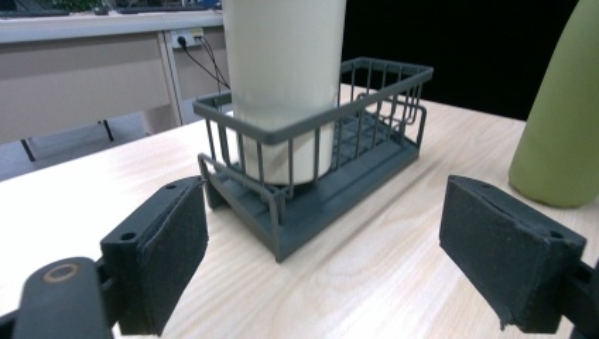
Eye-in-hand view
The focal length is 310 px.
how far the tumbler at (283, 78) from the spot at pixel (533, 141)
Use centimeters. 23.9 cm
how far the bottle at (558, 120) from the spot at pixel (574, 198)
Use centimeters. 7.4 cm
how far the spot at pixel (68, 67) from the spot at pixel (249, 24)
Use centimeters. 145.0 cm
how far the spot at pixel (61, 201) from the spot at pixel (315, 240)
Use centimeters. 25.1 cm
